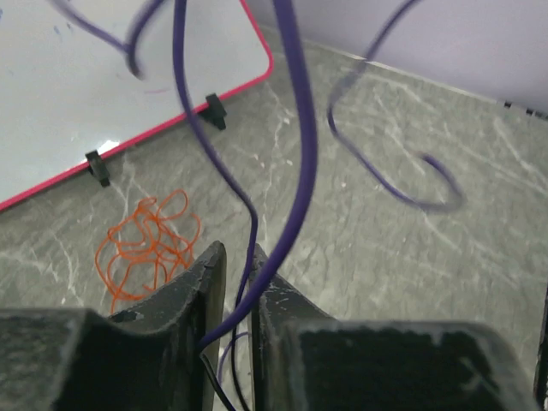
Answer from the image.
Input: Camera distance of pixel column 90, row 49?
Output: Its depth is about 15.2 inches.
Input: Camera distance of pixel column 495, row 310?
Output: Its depth is about 13.3 inches.
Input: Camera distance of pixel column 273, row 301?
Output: Its depth is about 3.5 inches.
